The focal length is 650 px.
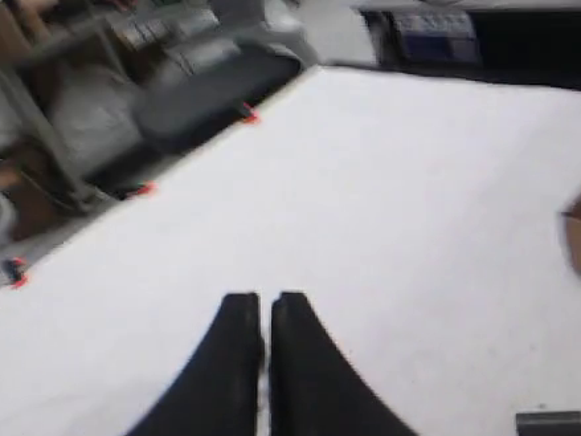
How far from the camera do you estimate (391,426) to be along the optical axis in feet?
0.28

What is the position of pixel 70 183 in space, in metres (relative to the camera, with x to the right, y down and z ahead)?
(-0.809, -0.126, 2.363)

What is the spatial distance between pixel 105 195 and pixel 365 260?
201.8cm

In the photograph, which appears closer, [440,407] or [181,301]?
[440,407]

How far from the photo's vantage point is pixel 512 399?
381 mm

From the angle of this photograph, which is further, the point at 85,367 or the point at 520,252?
the point at 85,367

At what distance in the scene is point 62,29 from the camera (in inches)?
77.27

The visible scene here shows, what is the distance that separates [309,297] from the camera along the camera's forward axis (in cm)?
51.3

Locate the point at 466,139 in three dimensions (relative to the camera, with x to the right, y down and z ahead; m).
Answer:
(0.159, -0.071, 0.594)

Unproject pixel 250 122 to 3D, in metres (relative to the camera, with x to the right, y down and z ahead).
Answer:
(-0.050, -0.120, 0.809)

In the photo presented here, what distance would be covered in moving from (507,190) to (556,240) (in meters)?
0.07

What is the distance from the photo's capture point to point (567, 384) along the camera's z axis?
376 millimetres

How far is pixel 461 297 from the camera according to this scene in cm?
45.3

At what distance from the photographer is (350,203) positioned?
58.9 centimetres

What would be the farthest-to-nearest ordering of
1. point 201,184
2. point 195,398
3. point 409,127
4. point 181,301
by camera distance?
point 201,184 > point 409,127 > point 181,301 > point 195,398

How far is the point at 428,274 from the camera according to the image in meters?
0.48

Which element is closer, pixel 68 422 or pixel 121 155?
pixel 68 422

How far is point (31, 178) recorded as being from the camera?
234.9 cm

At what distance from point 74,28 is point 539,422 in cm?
192.8

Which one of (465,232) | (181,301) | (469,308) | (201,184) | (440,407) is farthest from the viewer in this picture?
(201,184)

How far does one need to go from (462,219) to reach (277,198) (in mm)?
198

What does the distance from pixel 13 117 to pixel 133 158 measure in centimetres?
44.9

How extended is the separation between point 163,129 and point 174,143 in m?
0.04
